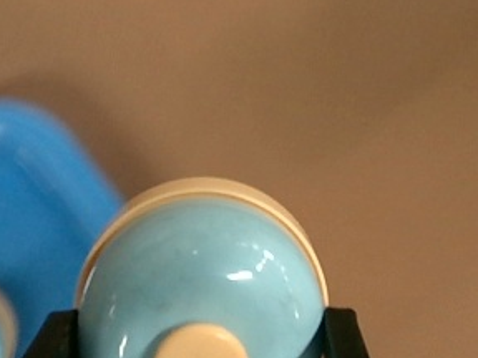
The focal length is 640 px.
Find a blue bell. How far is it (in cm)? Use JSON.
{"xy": [201, 343], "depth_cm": 12.9}
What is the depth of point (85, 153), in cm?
29.3
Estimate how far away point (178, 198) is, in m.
0.15
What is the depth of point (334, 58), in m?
0.31
